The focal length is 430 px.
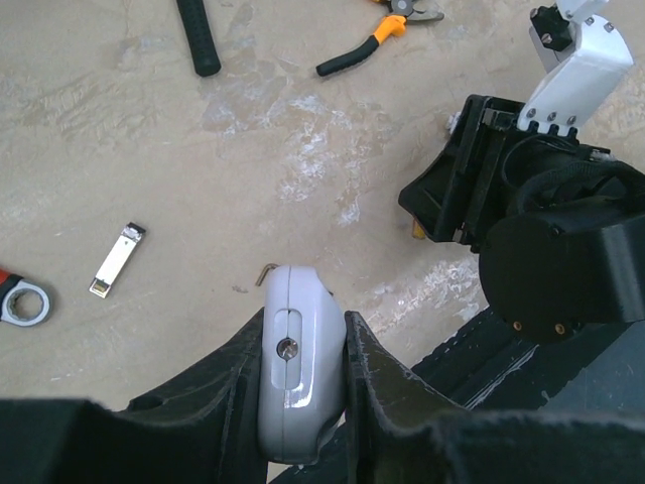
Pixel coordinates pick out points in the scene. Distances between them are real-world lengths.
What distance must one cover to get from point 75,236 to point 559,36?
34.9cm

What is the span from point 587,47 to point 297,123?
21.5cm

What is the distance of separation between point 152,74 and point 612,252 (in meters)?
0.338

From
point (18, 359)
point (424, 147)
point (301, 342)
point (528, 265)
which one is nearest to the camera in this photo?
point (301, 342)

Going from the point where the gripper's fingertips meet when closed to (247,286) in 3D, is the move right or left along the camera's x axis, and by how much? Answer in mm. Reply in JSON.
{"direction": "left", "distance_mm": 57}

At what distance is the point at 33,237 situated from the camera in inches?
12.68

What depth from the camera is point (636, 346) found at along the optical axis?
42.4 centimetres

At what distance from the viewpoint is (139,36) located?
0.347 metres

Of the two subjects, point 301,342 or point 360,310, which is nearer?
point 301,342

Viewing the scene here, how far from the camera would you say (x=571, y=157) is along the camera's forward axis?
240 millimetres

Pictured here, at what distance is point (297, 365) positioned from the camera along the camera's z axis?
0.099 meters

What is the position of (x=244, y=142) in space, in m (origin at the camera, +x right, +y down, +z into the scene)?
(-0.064, -0.081, 0.358)

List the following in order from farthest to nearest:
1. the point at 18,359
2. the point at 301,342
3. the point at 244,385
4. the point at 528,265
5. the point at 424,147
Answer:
1. the point at 424,147
2. the point at 18,359
3. the point at 528,265
4. the point at 301,342
5. the point at 244,385

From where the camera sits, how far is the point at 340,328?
113 millimetres

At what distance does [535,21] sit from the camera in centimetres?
25.3

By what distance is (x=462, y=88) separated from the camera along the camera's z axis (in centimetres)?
40.3

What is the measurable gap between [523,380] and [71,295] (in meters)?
0.390

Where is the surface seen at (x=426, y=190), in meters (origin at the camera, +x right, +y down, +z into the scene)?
(0.080, -0.040, 0.331)

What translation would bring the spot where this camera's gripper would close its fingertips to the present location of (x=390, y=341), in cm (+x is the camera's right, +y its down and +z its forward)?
(6.2, 6.0, 22.4)

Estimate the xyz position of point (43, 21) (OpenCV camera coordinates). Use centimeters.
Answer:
(-21.2, -16.7, 33.3)

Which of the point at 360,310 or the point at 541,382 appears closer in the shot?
the point at 360,310

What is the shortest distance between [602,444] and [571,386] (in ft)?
1.480

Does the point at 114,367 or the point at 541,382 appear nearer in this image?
the point at 114,367

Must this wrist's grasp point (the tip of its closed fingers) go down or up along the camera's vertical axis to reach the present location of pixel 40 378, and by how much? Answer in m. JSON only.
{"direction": "down", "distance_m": 0.074}

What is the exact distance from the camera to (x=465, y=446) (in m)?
0.031

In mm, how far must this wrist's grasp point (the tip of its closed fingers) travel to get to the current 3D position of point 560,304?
96

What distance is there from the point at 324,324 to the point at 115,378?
282 mm
